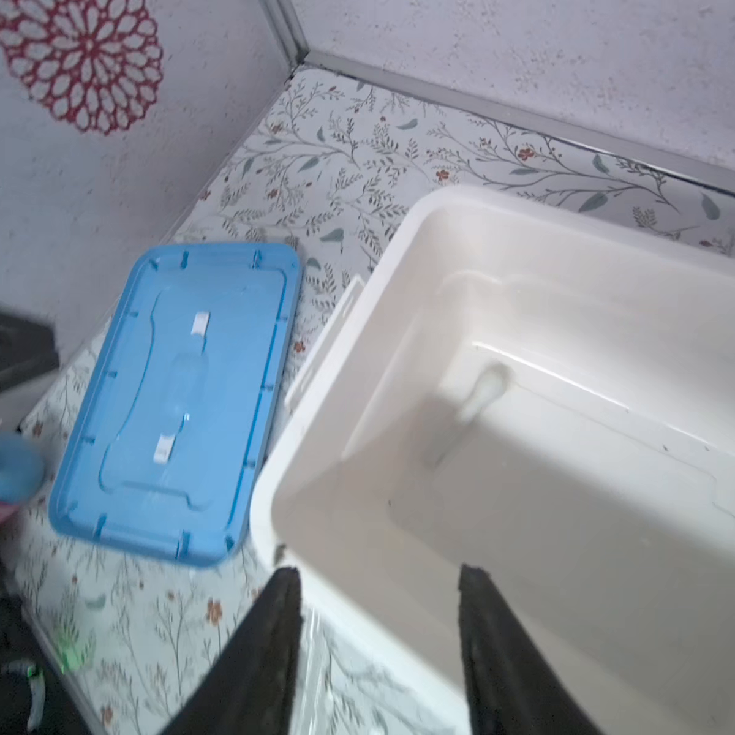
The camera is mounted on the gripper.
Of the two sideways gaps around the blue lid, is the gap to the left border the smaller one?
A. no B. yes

B

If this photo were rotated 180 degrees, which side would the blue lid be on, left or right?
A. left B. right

B

